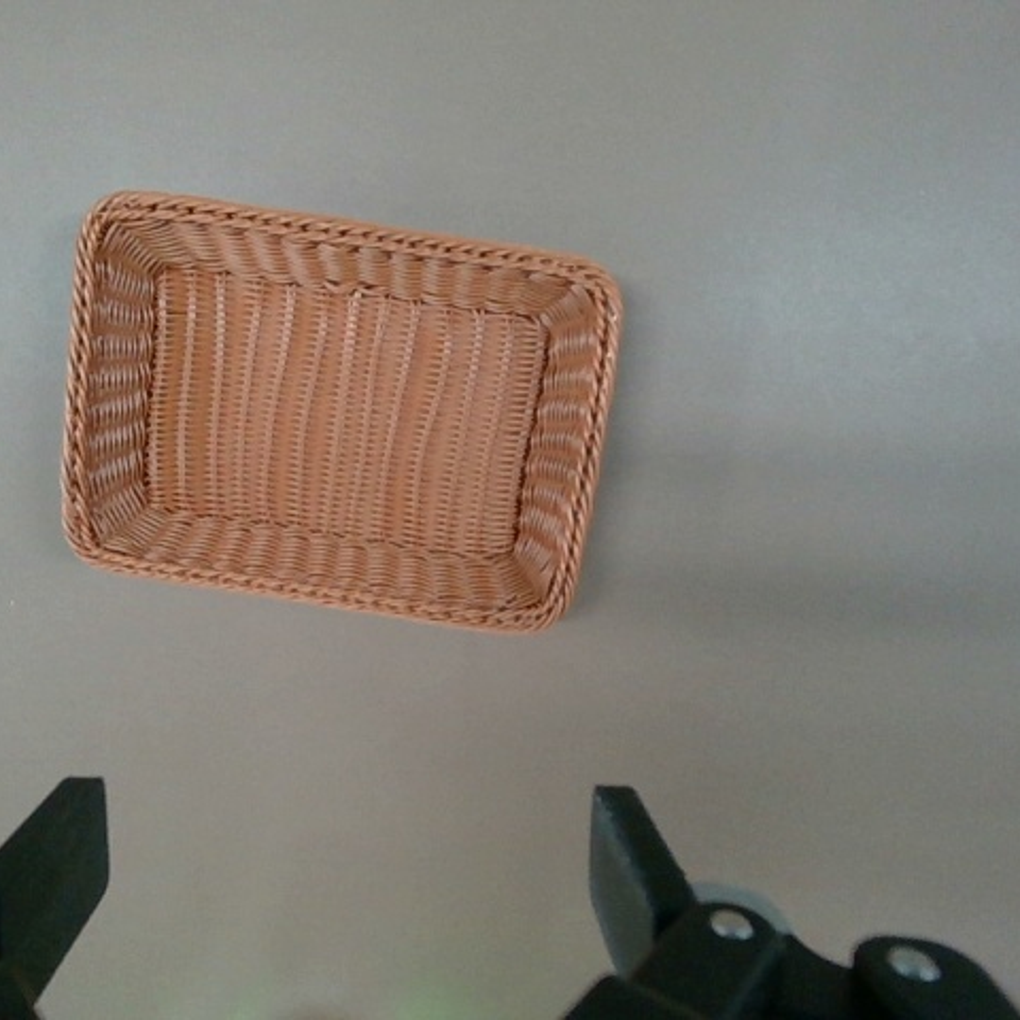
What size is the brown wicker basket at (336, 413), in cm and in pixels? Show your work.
Actual span ≈ 34.5 cm
Edges: (71, 372), (601, 453)
Apparent span = √((601 − 71)² + (453 − 372)²) = 536 px
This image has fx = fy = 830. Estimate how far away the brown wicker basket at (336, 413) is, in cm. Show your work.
Distance from the camera = focal length × actual span ÷ apparent span = 830 × 34.5 ÷ 536 = 53.4 cm
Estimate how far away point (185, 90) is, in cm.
55.3
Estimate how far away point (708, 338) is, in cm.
57.3
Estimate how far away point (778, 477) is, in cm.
58.9
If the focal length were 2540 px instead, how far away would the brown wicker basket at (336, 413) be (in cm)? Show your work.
Distance from the camera = focal length × actual span ÷ apparent span = 2540 × 34.5 ÷ 536 = 163.5 cm
